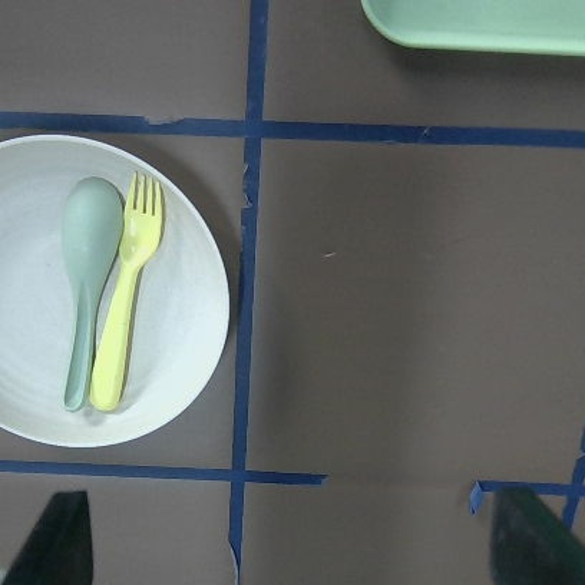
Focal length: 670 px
Horizontal and vertical move so the jaws point at the pale-yellow fork at 124,308, in millimetres? Answer in a sentence. -> Shift it 91 millimetres left and 4 millimetres up.
How far is the pale-yellow fork at 124,308 in front of your fingers, counting only the gripper's forward direction, in millimetres? Tell me briefly. -> Still 265 millimetres.
